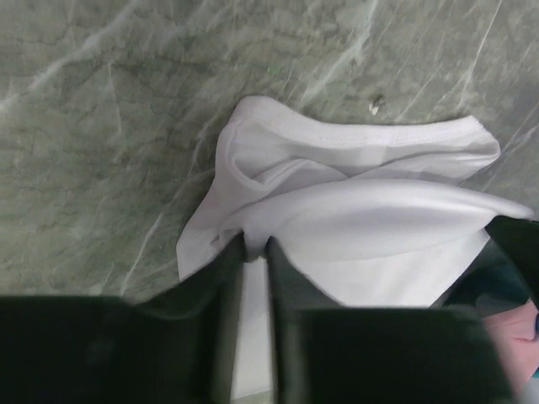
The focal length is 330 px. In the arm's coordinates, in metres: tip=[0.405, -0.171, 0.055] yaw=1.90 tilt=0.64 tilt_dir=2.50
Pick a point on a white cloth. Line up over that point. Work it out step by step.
White cloth: at (362, 204)
Going straight down, the gripper lands at: (236, 223)
Error right in the picture ~ 0.076 m
Error up in the picture ~ -0.007 m, after correcting for the viewing angle (in raw pixels, the point is above the landing spot)
Picture right, in the arm's axes = (cos(yaw), sin(yaw)) = (cos(1.90), sin(1.90)) = (-0.323, 0.946)
Picture up, in the arm's axes = (-sin(yaw), cos(yaw)) = (-0.946, -0.323)
Move = error right * picture right + error up * picture up = 0.076 * (-0.323, 0.946) + (-0.007) * (-0.946, -0.323) = (-0.018, 0.074) m
Goal = tip + move = (0.405, -0.171) + (-0.018, 0.074) = (0.387, -0.097) m
Length of the move = sqrt((-0.018)**2 + 0.074**2) = 0.076 m
Lined up before moving (within 0.02 m)? 0.076 >= 0.02, so no
